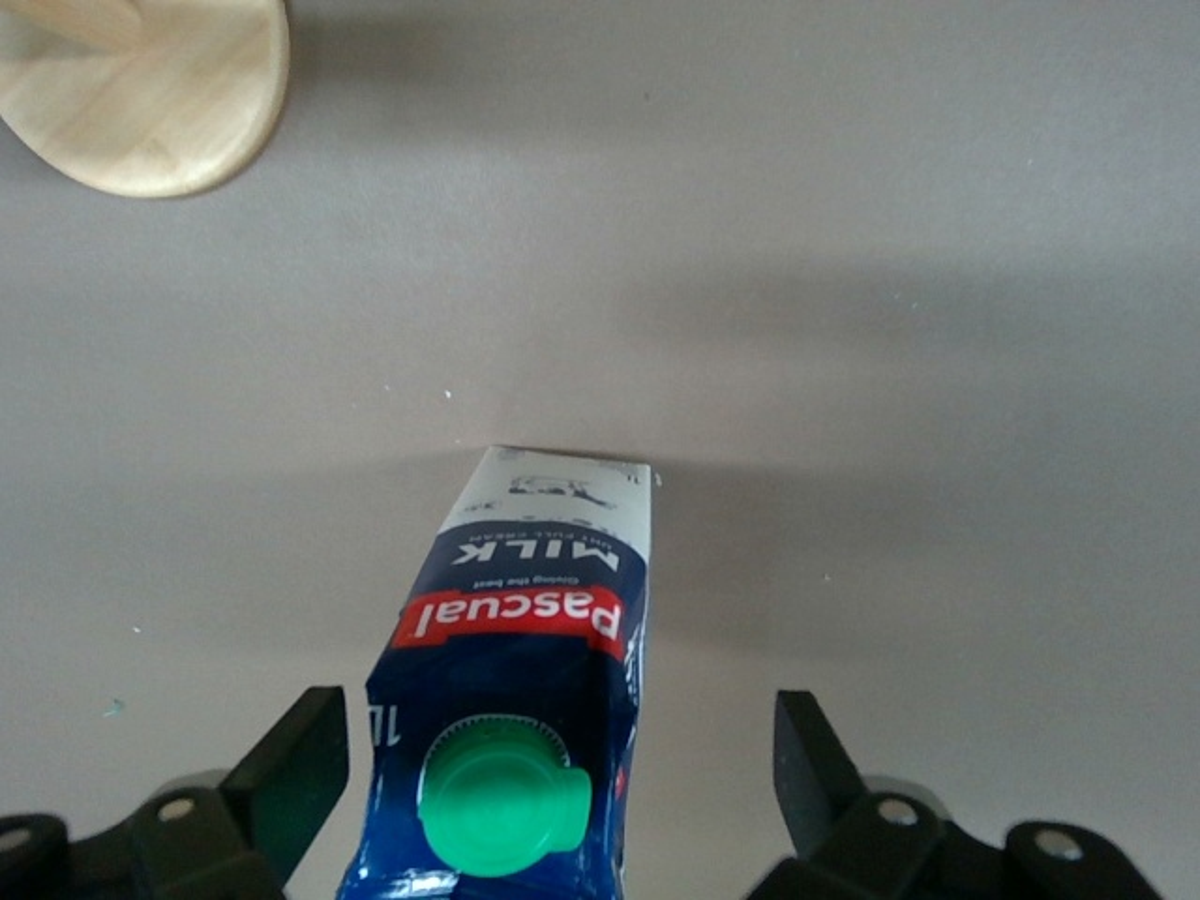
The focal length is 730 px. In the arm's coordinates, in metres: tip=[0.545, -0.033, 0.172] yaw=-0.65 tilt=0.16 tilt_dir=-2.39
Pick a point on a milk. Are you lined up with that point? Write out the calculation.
Milk: at (527, 640)
Spot straight below the gripper: (560, 732)
Offset right in the image ~ -0.007 m
Offset up in the image ~ 0.020 m
Image right, in the arm's axes = (cos(yaw), sin(yaw)) = (cos(-0.65), sin(-0.65)) = (0.796, -0.605)
Image up, in the arm's axes = (-sin(yaw), cos(yaw)) = (0.605, 0.796)
Move = offset right * image right + offset up * image up = -0.007 * (0.796, -0.605) + 0.020 * (0.605, 0.796) = (0.007, 0.020) m
Goal = tip + move = (0.545, -0.033) + (0.007, 0.020) = (0.552, -0.013) m
Length of the move = sqrt(0.007**2 + 0.020**2) = 0.021 m
Lined up (within 0.02 m)? 0.021 >= 0.02, so no
